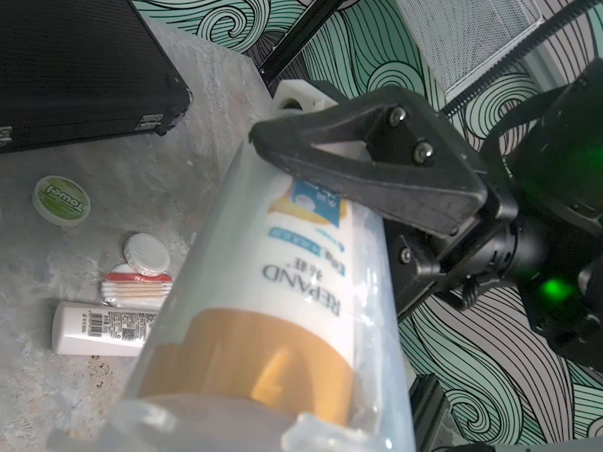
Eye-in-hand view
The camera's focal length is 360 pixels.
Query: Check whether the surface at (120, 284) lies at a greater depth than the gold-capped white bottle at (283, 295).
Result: Yep
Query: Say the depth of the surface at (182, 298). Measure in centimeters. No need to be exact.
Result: It's 9 cm away.
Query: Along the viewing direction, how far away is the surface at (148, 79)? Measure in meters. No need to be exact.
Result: That's 0.43 m.
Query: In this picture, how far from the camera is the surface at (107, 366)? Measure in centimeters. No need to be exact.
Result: I'd estimate 30 cm.
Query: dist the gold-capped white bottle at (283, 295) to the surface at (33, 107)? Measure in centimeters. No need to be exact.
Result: Best guess: 32 cm.
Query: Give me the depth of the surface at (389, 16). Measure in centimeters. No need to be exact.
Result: Around 73 cm.
